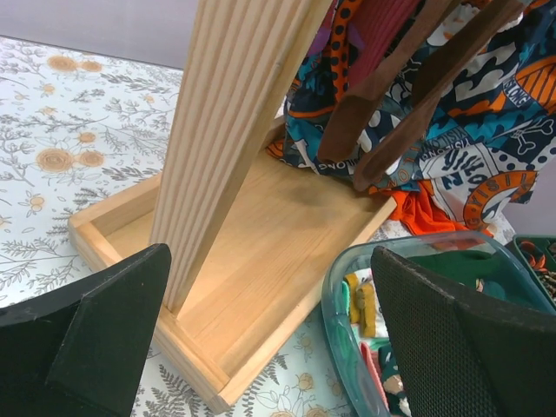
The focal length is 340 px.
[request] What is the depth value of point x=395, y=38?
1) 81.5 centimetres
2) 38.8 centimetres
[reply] 2
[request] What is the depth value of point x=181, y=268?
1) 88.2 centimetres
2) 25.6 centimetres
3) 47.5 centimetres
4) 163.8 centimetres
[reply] 2
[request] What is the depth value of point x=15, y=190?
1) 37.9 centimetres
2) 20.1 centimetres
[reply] 1
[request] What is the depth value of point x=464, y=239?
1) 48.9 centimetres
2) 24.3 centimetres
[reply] 1
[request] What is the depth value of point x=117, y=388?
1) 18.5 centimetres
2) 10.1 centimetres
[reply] 2
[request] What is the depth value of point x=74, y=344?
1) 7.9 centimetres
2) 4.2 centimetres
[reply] 1
